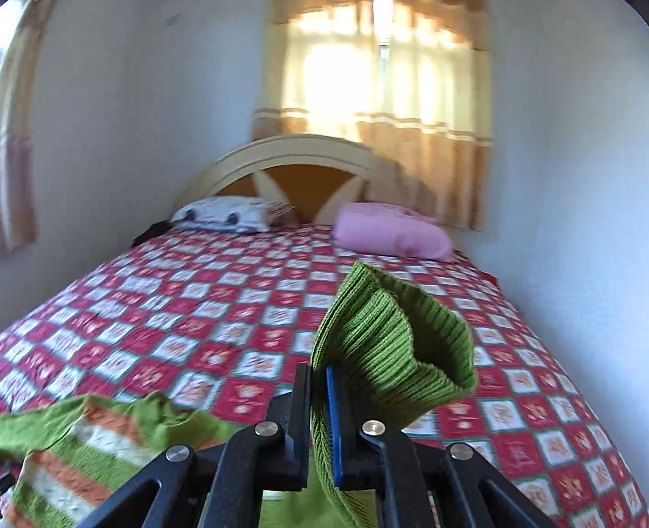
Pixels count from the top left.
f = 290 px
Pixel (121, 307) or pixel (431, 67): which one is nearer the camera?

Pixel (121, 307).

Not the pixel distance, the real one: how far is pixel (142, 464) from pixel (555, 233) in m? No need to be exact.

2.28 meters.

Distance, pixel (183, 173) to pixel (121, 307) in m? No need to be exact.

1.45 meters.

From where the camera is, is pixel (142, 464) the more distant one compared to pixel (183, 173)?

No.

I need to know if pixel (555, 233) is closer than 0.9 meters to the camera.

No.

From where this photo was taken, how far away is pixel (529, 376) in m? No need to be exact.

0.51 meters.

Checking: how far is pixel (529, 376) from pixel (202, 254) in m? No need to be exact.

1.21 meters.

